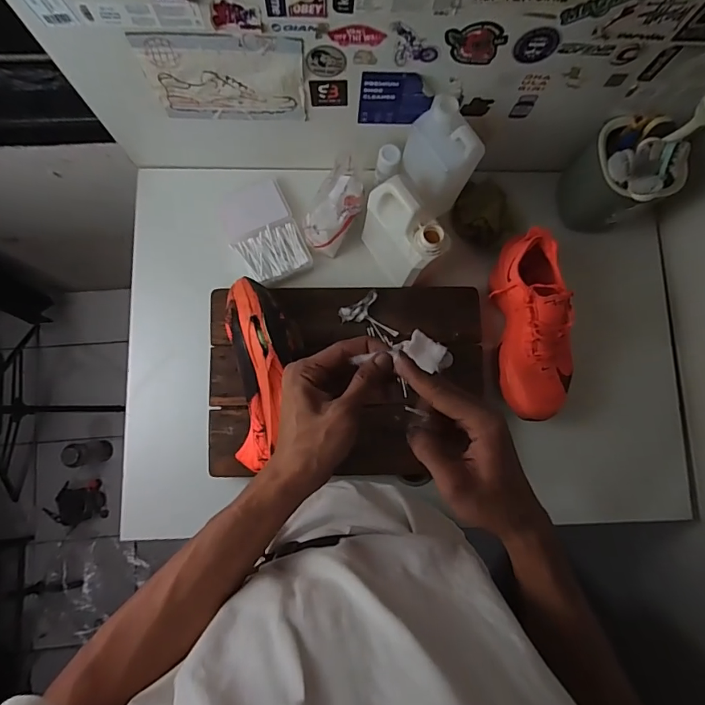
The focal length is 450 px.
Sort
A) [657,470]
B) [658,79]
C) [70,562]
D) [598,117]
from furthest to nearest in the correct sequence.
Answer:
[70,562] > [657,470] > [598,117] > [658,79]

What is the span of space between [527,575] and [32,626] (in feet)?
5.143

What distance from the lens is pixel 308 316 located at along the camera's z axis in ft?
2.205

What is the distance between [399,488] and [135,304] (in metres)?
0.503

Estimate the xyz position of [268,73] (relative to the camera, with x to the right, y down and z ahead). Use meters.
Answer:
(-0.103, -0.342, 0.548)

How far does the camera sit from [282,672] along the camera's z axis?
0.824 feet

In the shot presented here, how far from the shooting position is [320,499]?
0.486 meters

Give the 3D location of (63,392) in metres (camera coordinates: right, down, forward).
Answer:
(-0.931, 0.128, 1.437)

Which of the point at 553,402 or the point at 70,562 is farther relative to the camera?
the point at 70,562

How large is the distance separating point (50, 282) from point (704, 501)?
1.673 meters

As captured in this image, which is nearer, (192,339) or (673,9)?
(673,9)

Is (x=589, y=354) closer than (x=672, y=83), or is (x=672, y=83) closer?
(x=672, y=83)

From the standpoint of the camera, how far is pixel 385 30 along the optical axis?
49.3 cm

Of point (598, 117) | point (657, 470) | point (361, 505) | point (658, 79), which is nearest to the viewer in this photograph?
point (361, 505)

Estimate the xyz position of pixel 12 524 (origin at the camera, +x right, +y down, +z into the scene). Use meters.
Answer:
(-1.060, 0.538, 1.392)

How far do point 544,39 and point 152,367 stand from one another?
0.694 m

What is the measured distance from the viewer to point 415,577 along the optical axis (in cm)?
34.1

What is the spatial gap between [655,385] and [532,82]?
0.515 meters

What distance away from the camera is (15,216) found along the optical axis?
1.017 meters

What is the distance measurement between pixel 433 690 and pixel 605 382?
0.653m

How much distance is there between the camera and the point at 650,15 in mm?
480

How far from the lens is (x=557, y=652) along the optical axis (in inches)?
13.36

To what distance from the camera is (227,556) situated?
1.113ft
